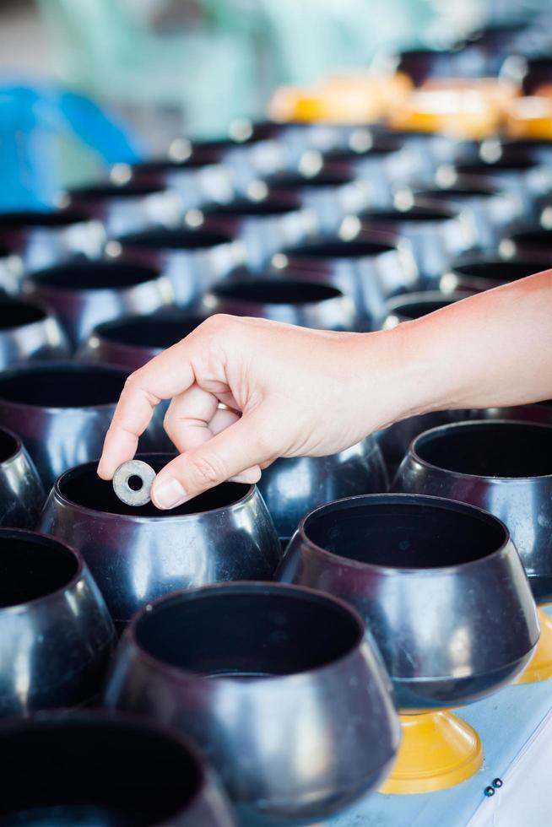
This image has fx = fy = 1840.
Is the metal washer at (126,488)'s width under 4 centimetres? (Y/N)
Y
Tell me the distance between the camera and the metal washer at (126,488). No need to be exact.
94 centimetres
how big is the bowl rim at (246,587) lengthwise
No need to be exact.
11 centimetres
